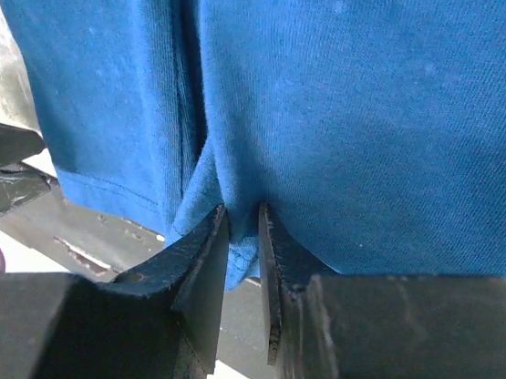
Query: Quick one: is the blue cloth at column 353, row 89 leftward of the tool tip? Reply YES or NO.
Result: NO.
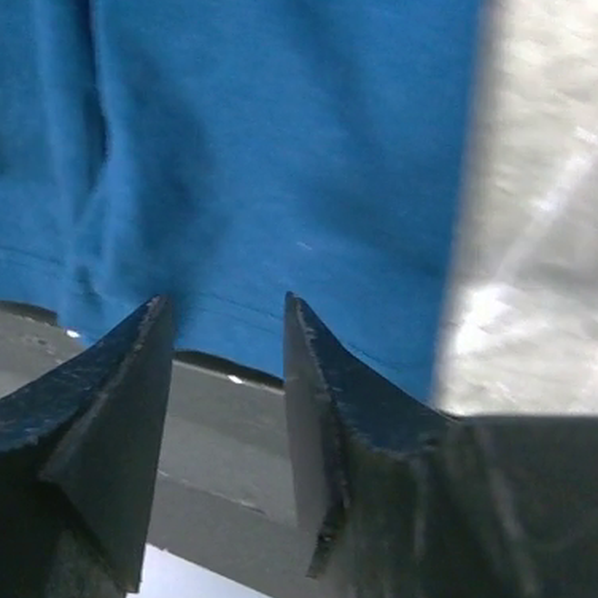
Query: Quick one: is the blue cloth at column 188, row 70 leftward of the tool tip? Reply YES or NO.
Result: YES.
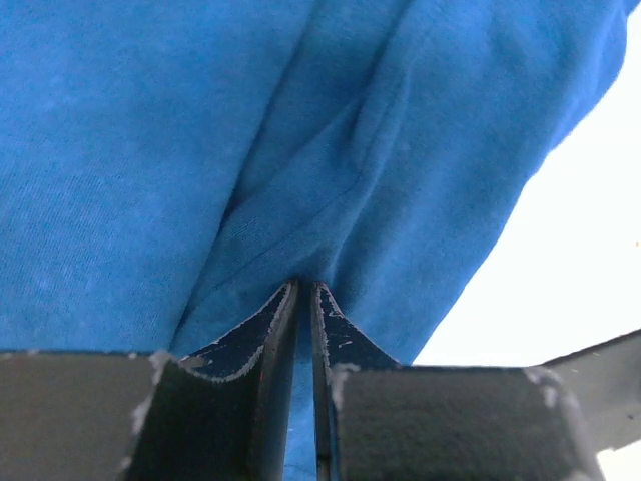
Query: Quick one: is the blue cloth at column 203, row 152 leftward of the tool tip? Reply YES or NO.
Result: YES.
